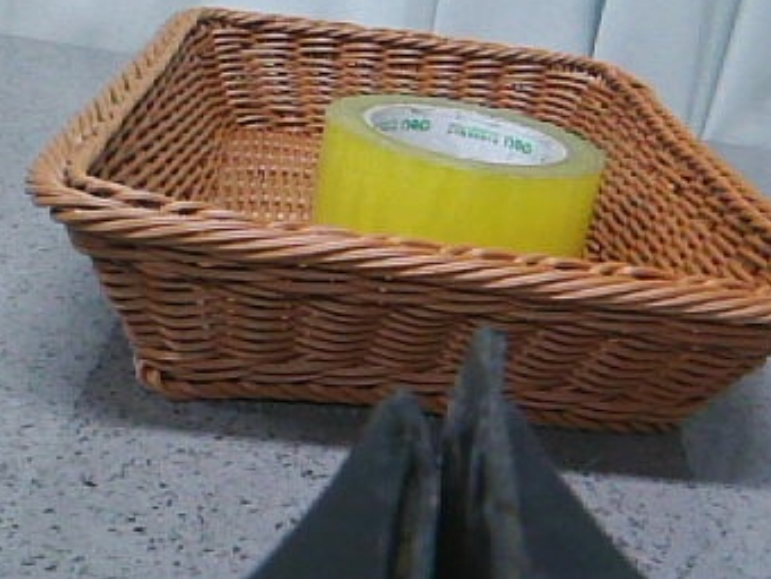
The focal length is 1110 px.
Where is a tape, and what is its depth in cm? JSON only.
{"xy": [412, 166], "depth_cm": 38.6}
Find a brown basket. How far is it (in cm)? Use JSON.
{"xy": [179, 177], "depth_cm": 45.4}
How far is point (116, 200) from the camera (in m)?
0.29
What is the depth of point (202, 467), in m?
0.30
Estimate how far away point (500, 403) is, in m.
0.11
